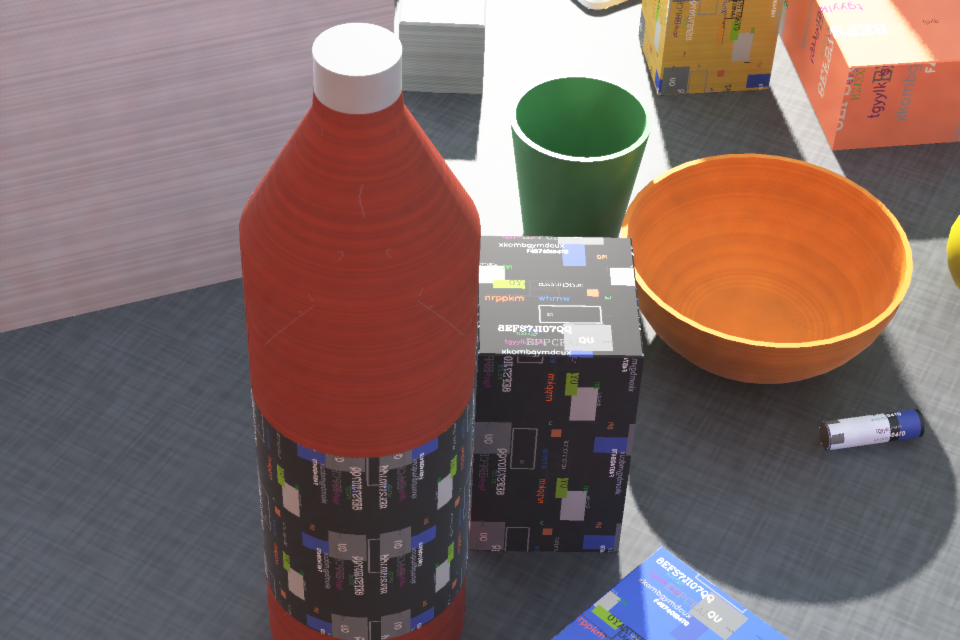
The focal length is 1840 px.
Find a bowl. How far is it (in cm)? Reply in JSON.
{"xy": [765, 265], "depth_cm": 99.5}
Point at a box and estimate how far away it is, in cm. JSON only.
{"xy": [554, 393], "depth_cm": 78.5}
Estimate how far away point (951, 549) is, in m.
0.869
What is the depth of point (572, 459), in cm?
81.5
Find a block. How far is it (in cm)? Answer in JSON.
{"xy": [443, 45], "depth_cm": 108.6}
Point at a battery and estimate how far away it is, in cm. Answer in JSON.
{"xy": [872, 429], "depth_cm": 90.6}
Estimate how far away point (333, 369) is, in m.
0.660
